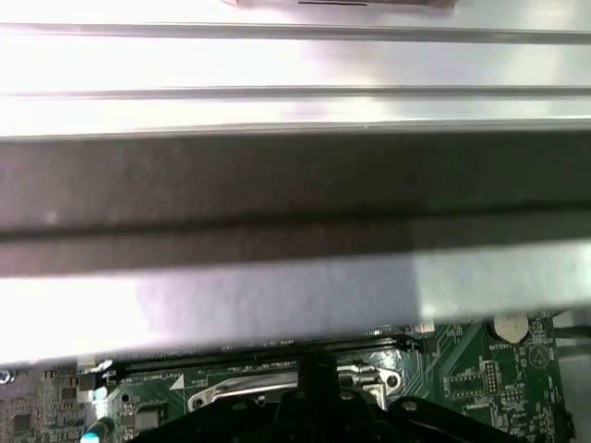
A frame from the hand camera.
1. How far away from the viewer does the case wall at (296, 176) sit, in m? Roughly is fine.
0.03 meters
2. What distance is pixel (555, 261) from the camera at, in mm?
37 millimeters
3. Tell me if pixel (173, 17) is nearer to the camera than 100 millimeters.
no
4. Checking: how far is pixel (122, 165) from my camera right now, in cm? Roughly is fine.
3 centimeters
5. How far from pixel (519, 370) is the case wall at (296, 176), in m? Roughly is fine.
0.22 meters
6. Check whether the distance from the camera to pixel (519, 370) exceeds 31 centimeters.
no
